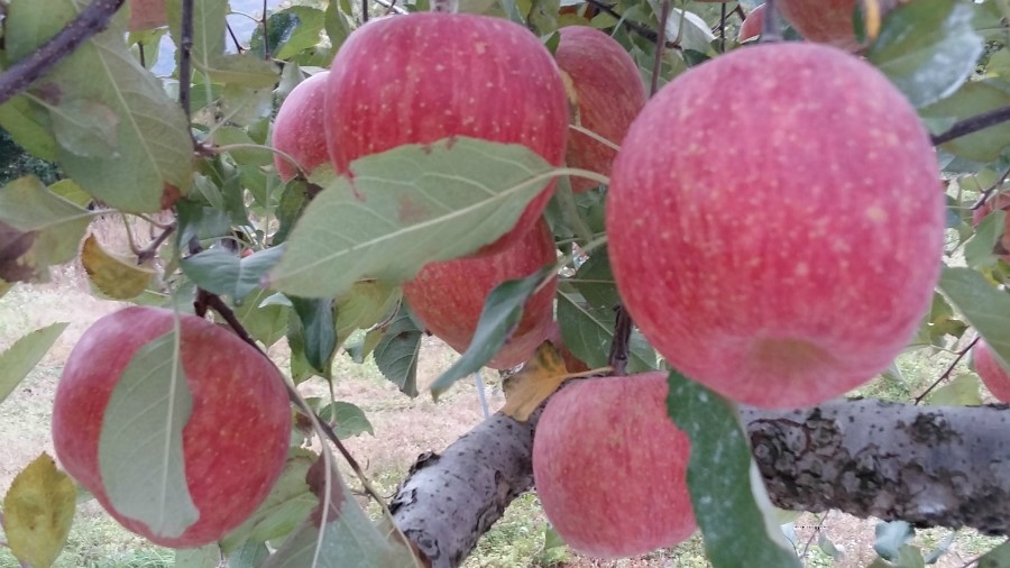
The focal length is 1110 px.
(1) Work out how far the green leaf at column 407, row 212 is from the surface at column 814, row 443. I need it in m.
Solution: 0.286m.
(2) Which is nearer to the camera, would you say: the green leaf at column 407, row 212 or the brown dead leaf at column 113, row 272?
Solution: The green leaf.
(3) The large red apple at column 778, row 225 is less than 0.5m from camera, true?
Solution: Yes.
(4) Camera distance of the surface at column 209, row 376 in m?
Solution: 0.394m.
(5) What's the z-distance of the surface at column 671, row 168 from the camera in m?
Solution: 0.268m.
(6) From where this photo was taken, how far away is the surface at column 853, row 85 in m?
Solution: 0.266m.
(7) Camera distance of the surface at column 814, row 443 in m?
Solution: 0.504m.
